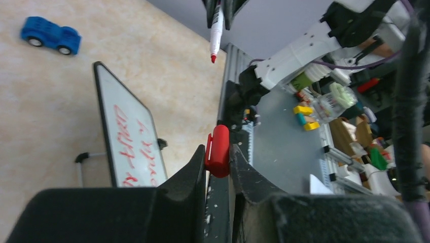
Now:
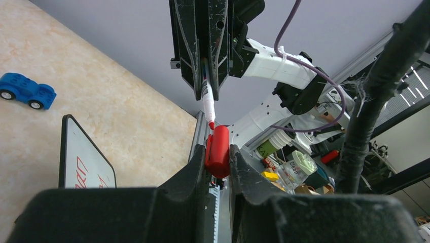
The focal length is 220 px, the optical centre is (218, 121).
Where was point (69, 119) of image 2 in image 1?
[100, 66]
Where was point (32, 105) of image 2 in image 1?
[61, 50]
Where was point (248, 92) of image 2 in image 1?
[284, 18]
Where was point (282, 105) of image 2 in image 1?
[330, 34]
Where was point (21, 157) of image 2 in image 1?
[64, 104]
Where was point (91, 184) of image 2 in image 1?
[132, 130]
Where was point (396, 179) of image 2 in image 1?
out of view
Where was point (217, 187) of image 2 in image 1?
[251, 123]
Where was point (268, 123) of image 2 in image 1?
[310, 56]
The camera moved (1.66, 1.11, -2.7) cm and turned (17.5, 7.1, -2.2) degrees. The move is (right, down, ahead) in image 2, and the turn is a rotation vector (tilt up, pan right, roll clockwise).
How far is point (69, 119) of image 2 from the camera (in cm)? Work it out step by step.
Same point in image 1: (100, 66)
Lens distortion: small
With the camera's turn undone = (100, 66) rotated by (-17.5, -7.1, 2.2) degrees = (68, 128)
Disparity in y = 128 − 119 = 9 px, too small to triangulate
Depth by eye ≈ 31.3 cm
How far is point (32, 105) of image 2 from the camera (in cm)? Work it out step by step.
Same point in image 1: (61, 50)
Lens distortion: small
With the camera's turn undone = (61, 50) rotated by (-17.5, -7.1, 2.2) degrees = (28, 109)
Disparity in x = 28 − 32 = -4 px, too small to triangulate
Depth by eye ≈ 46.4 cm
